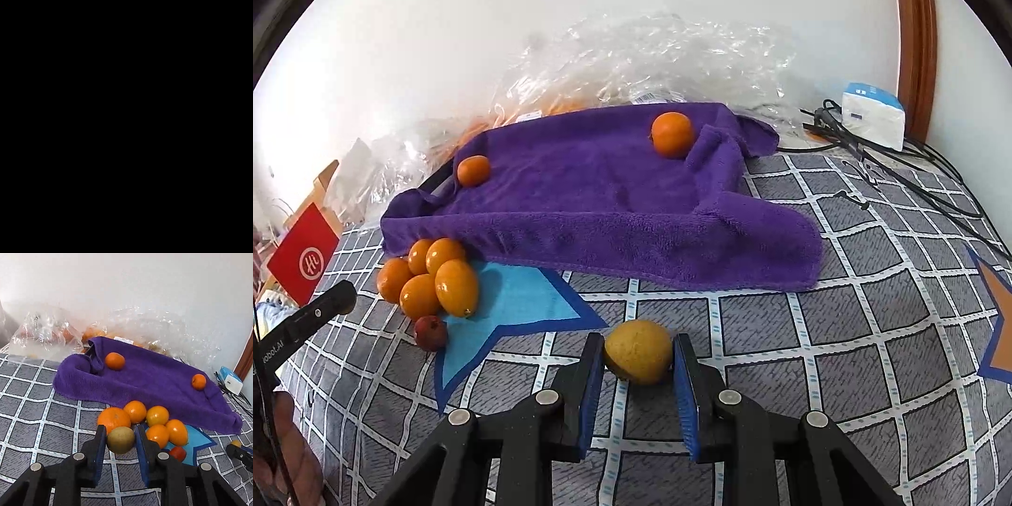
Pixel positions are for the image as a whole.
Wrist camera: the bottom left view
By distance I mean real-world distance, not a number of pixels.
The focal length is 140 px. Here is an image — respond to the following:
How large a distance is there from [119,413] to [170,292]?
18.47 inches

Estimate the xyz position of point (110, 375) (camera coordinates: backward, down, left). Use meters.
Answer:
(-0.268, -0.006, 0.030)

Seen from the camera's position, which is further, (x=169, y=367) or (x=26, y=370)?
(x=169, y=367)

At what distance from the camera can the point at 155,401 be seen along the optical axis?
20.3 centimetres

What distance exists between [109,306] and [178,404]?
0.392m

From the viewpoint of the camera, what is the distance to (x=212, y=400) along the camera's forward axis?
0.998ft

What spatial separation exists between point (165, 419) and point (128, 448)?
0.097m

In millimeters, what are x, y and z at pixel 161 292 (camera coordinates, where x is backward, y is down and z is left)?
(-424, -306, -125)

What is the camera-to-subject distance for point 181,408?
0.684 ft

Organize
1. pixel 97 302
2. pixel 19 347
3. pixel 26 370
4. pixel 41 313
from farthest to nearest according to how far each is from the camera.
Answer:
pixel 97 302 > pixel 41 313 > pixel 19 347 > pixel 26 370

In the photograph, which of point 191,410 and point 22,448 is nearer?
point 22,448

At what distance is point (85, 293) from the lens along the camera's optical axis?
15.92 inches

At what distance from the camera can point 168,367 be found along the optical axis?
1.256 ft

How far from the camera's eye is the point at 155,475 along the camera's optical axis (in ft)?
0.206

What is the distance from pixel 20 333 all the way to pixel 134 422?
0.971ft

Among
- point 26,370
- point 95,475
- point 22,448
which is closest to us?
point 95,475

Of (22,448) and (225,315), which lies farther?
(225,315)

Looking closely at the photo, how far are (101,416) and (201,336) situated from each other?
54.1 cm

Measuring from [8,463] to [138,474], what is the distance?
0.138m

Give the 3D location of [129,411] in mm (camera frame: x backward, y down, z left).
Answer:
(-180, 42, -3)

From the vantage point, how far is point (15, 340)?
0.228m

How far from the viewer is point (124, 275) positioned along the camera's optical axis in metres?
0.386

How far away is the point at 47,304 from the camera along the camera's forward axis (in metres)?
0.401
